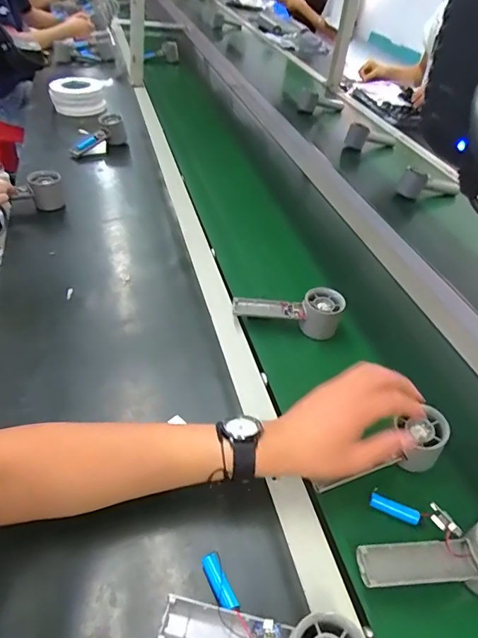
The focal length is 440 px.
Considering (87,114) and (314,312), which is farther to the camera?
(87,114)

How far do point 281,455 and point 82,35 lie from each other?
177.7 cm

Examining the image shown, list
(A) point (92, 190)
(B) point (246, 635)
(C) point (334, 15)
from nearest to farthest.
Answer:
(B) point (246, 635) < (A) point (92, 190) < (C) point (334, 15)

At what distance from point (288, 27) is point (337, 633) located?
2.382 metres

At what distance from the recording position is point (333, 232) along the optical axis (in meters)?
1.730

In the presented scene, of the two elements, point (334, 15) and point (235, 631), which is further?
point (334, 15)

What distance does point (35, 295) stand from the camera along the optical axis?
2.216ft

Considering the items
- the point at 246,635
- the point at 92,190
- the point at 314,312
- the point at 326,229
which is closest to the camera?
the point at 246,635

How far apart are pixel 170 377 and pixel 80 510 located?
0.841 ft

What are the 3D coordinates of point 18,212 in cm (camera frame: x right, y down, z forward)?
(-40.9, -19.8, 81.3)

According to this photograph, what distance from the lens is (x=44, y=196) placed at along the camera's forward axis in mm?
821

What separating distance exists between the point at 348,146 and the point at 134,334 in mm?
864

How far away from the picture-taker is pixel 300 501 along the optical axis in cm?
47.2

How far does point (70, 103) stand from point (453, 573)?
1.249 meters

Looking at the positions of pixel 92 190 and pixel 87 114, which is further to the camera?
pixel 87 114

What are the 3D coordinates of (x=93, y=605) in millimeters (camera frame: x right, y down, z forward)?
(-124, 245, 374)

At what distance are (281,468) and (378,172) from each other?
1143mm

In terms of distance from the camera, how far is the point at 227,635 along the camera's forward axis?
1.143ft

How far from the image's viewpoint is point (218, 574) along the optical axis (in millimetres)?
378

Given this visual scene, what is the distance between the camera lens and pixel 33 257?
71.1 centimetres

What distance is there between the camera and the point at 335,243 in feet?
5.777

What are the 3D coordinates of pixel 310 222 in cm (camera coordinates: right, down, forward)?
(28.3, -38.0, 172.6)

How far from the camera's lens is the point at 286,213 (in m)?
1.762
